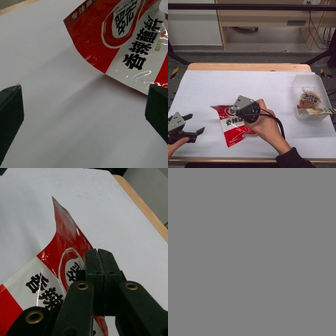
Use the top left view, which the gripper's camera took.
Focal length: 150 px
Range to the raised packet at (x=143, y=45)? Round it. The raised packet at (x=143, y=45) sits about 23 cm away.
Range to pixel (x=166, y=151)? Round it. Pixel (x=166, y=151) sits about 16 cm away.
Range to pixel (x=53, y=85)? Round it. Pixel (x=53, y=85) sits about 22 cm away.
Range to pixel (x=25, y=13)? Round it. Pixel (x=25, y=13) sits about 38 cm away.
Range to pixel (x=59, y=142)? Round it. Pixel (x=59, y=142) sits about 17 cm away.
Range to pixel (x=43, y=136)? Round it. Pixel (x=43, y=136) sits about 17 cm away.
